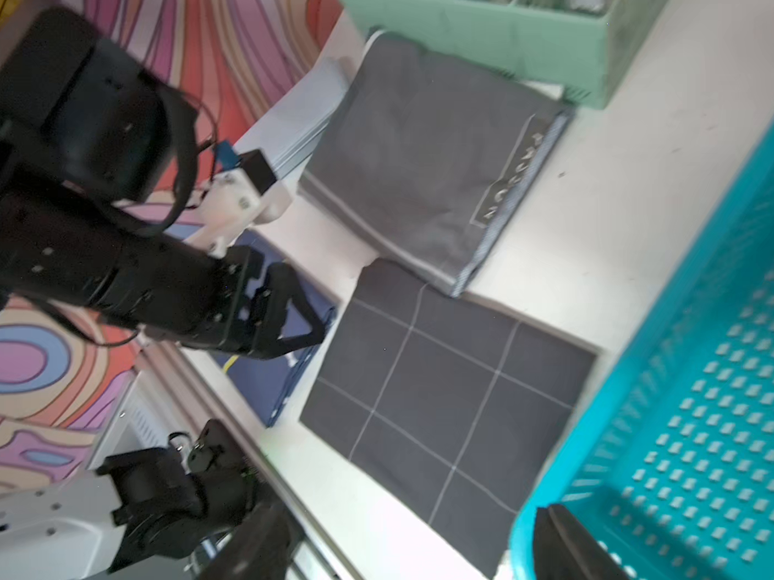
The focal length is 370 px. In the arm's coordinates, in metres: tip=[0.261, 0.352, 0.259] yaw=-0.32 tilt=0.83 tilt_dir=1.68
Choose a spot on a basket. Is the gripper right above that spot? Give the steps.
Basket: at (757, 468)
Where the gripper would land: (541, 458)
Error right in the image ~ 0.143 m
Error up in the image ~ -0.001 m
Image right, in the arm's axes = (cos(yaw), sin(yaw)) = (cos(-0.32), sin(-0.32)) = (0.949, -0.315)
Image up, in the arm's axes = (-sin(yaw), cos(yaw)) = (0.315, 0.949)
Move = error right * image right + error up * image up = 0.143 * (0.949, -0.315) + (-0.001) * (0.315, 0.949) = (0.135, -0.046) m
Goal = tip + move = (0.261, 0.352) + (0.135, -0.046) = (0.396, 0.306) m
Distance to move = sqrt(0.135**2 + (-0.046)**2) = 0.143 m
Lined up (within 0.02 m)? 0.143 >= 0.02, so no
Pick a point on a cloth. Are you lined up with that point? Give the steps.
Cloth: at (438, 141)
Where the gripper would land: (541, 458)
Error right in the image ~ -0.086 m
Error up in the image ~ 0.315 m
Image right, in the arm's axes = (cos(yaw), sin(yaw)) = (cos(-0.32), sin(-0.32)) = (0.949, -0.315)
Image up, in the arm's axes = (-sin(yaw), cos(yaw)) = (0.315, 0.949)
Move = error right * image right + error up * image up = -0.086 * (0.949, -0.315) + 0.315 * (0.315, 0.949) = (0.018, 0.326) m
Goal = tip + move = (0.261, 0.352) + (0.018, 0.326) = (0.279, 0.678) m
Distance to move = sqrt(0.018**2 + 0.326**2) = 0.326 m
Lined up (within 0.02 m)? 0.326 >= 0.02, so no
